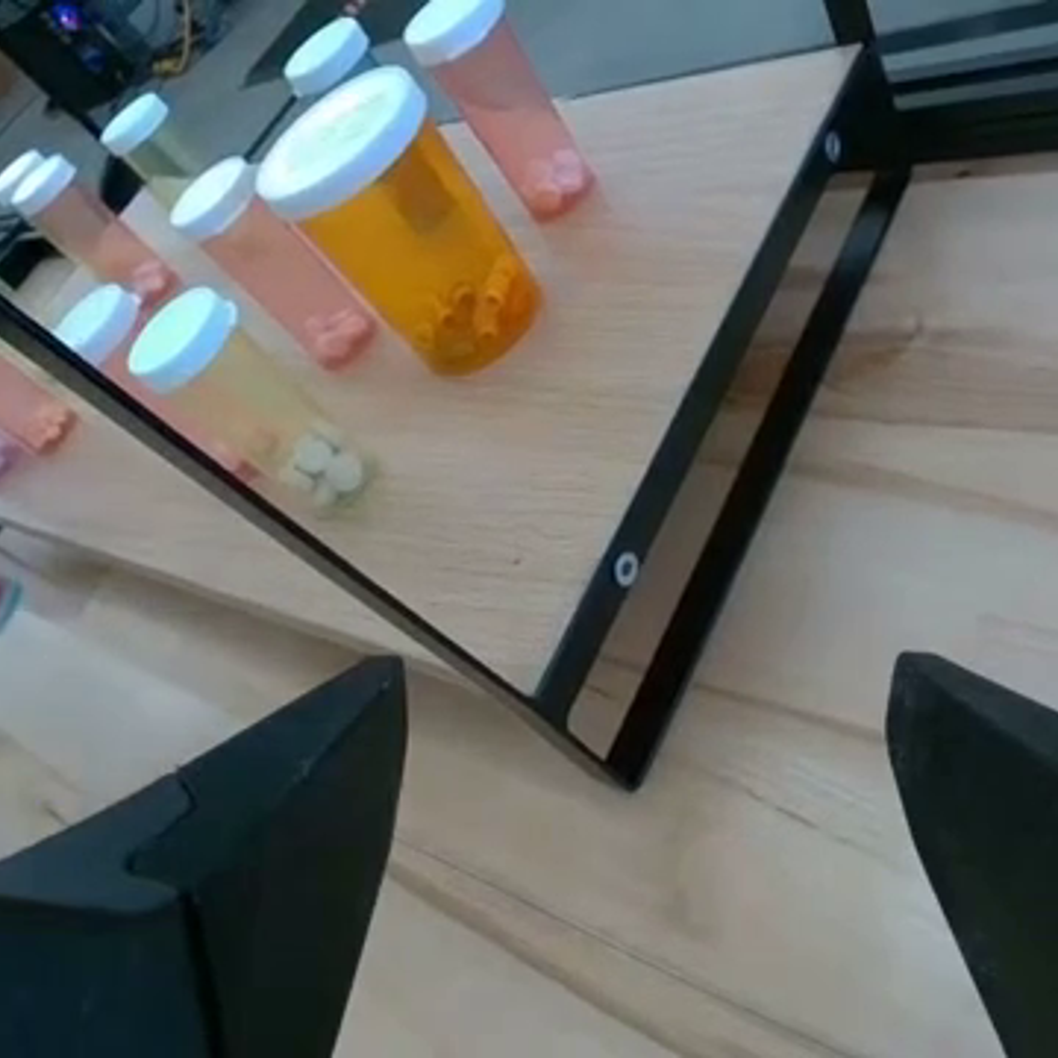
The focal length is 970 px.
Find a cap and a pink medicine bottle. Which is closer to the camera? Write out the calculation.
Cap: at (348, 142), depth ≈ 19.3 cm
Pink medicine bottle: at (465, 45), depth ≈ 21.6 cm
Depths: 19.3 < 21.6
Closer to the camera: cap
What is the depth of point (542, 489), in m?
0.192
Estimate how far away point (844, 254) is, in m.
0.265
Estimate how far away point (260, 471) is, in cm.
23.0
